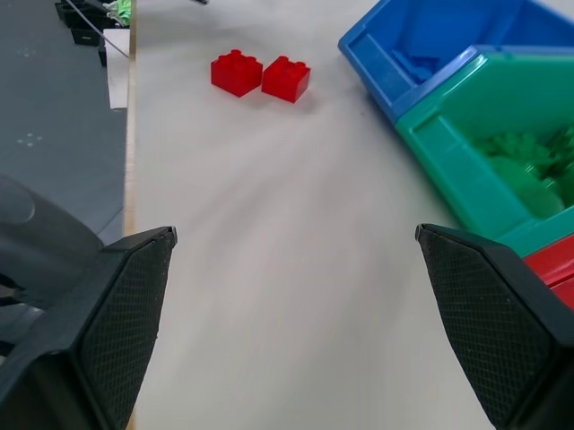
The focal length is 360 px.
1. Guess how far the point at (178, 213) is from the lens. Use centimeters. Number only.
21.5
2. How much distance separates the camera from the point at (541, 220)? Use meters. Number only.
0.180
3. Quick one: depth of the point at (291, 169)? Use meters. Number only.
0.259
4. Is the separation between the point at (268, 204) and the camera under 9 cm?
No.
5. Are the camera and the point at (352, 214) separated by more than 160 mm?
Yes.
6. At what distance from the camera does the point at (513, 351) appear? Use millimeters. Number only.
63
